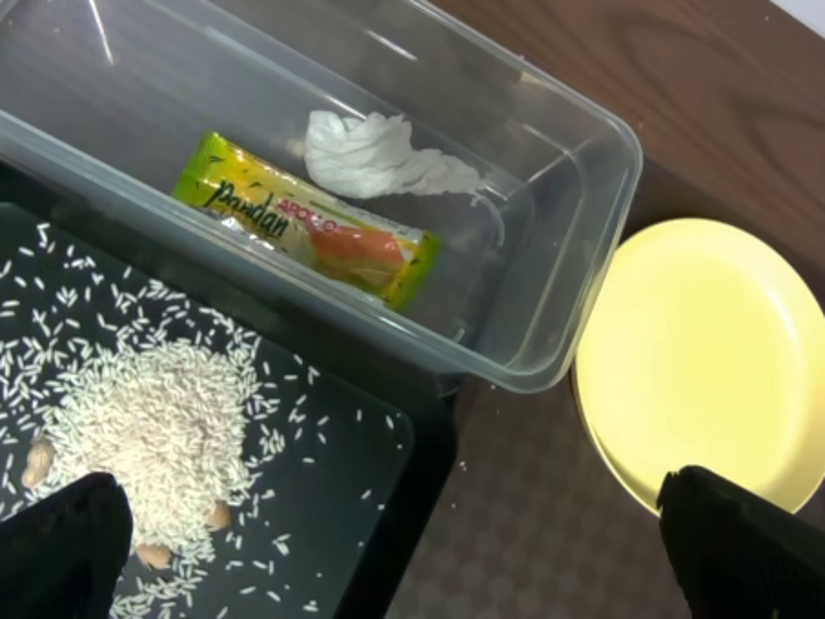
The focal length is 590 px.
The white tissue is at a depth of 305 mm.
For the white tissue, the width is 40 mm.
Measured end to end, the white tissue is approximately 83 mm.
